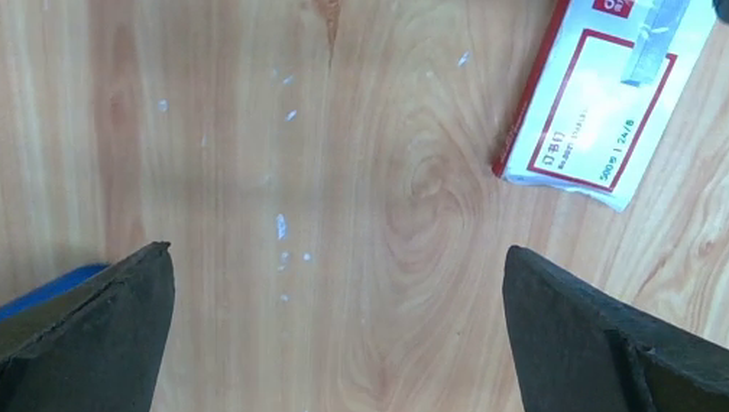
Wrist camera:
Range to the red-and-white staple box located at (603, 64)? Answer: approximately 17.1 centimeters
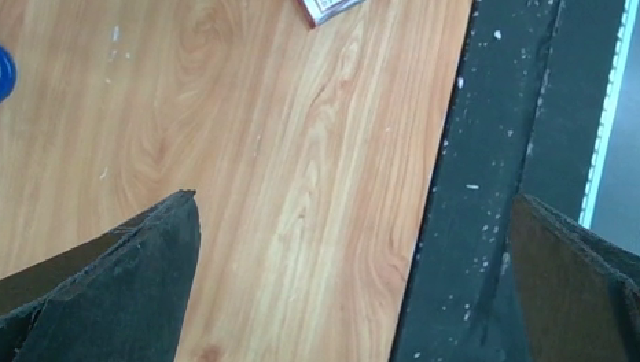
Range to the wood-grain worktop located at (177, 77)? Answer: approximately 34.9 centimeters
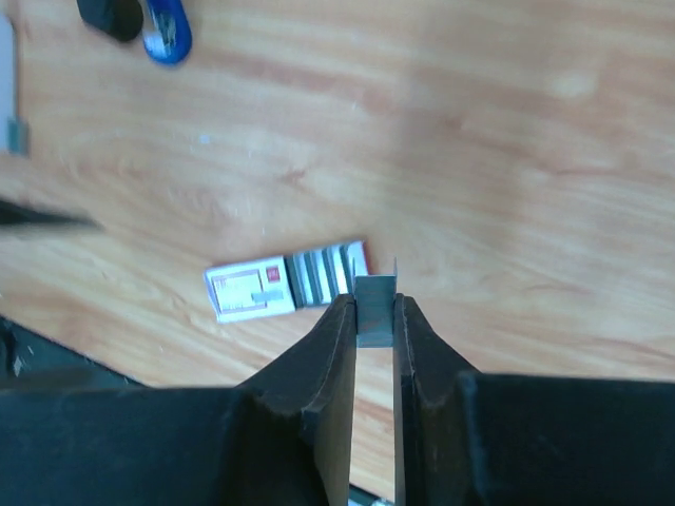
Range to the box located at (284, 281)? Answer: approximately 31.0 centimeters
